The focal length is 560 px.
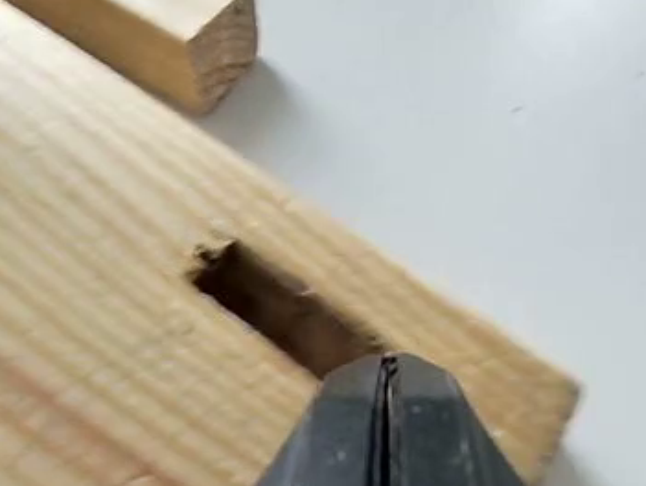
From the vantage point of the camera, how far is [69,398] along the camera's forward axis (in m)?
0.09

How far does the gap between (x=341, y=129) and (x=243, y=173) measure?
4.6 cm

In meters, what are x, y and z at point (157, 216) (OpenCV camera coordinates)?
(-0.031, -0.004, 0.114)

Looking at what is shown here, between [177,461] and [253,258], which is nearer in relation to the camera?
[177,461]

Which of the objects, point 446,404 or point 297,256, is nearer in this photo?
point 446,404

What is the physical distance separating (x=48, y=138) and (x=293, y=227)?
0.165 feet

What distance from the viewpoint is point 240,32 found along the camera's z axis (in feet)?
0.53

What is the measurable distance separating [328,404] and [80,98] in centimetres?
8.4

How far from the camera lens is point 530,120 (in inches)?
6.81

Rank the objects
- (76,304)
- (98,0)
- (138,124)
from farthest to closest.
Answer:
(98,0) → (138,124) → (76,304)

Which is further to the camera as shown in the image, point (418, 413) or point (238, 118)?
point (238, 118)

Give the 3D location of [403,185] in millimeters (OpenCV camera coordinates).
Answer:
(21, -15, 149)

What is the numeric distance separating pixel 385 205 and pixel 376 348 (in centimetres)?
5.1

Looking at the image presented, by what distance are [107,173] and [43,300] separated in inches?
1.13

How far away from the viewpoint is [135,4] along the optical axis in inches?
5.92

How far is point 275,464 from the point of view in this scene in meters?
0.08

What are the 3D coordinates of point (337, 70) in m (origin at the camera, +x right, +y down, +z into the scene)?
(0.005, -0.049, 0.174)

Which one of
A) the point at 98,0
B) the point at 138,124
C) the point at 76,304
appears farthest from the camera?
the point at 98,0

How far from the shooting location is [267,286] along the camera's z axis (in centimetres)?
11.1

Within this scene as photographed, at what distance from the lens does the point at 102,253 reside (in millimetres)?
109

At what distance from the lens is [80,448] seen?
0.09 meters

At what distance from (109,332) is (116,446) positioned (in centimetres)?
2.0

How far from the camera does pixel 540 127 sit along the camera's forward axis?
6.76 inches
